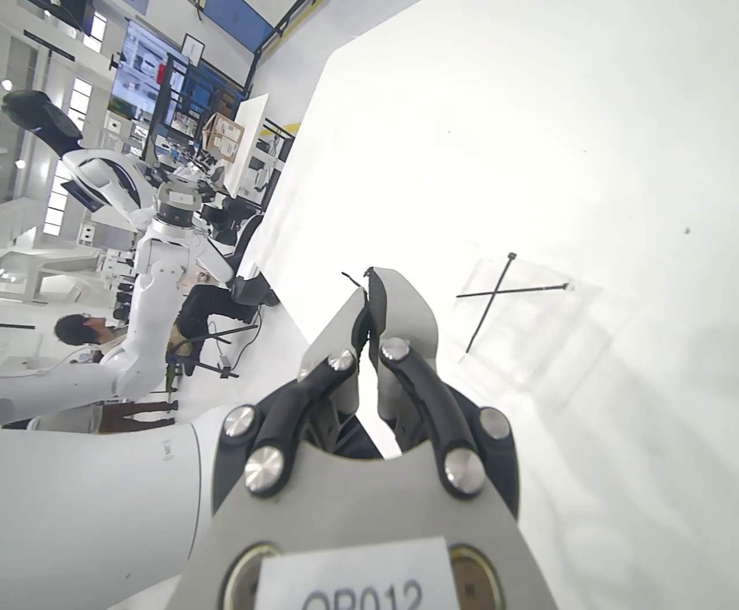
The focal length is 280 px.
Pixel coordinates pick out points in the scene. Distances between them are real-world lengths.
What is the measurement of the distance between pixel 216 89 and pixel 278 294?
16.241 ft

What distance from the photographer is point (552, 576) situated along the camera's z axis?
0.165 m

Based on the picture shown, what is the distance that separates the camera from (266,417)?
0.237 ft

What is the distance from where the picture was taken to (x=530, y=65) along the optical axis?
0.260 meters

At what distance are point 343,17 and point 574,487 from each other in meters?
3.329

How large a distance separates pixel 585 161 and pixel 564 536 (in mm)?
270

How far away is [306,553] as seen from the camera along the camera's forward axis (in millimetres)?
45

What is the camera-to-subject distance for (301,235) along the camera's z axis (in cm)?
55.2

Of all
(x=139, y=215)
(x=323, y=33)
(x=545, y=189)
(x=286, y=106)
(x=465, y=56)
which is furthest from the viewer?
(x=286, y=106)

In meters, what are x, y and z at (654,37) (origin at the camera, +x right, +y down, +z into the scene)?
(0.210, -0.188, 0.192)

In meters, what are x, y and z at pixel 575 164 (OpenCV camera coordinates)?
(0.165, -0.103, 0.214)

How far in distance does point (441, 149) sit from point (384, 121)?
16.1cm

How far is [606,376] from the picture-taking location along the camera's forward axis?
17.1 cm

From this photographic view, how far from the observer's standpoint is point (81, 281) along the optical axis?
12.464 ft

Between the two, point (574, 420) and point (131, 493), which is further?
point (131, 493)

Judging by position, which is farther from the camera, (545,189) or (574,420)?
(545,189)

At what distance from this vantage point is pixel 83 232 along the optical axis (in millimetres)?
3917
